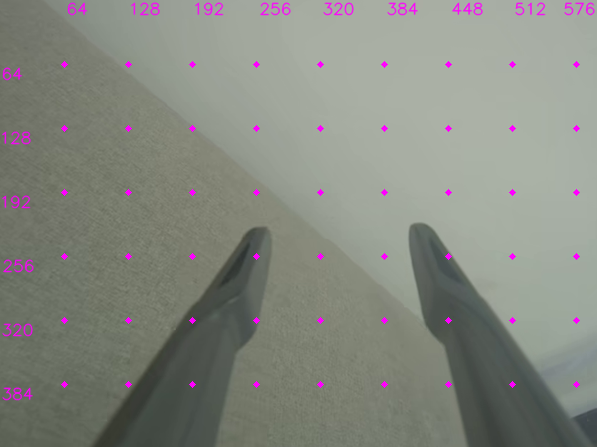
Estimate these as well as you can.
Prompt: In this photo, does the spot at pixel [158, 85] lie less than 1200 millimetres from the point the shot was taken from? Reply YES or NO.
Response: YES

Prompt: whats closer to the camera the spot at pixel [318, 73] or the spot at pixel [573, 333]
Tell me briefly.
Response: That's the spot at pixel [318, 73].

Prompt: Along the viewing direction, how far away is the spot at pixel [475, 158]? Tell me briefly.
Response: About 611 millimetres.

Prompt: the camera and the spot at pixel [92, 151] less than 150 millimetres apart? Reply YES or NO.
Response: NO

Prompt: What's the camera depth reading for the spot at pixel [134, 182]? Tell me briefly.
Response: It's roughly 282 millimetres from the lens.

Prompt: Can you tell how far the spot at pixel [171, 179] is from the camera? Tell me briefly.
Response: The depth is 318 millimetres.

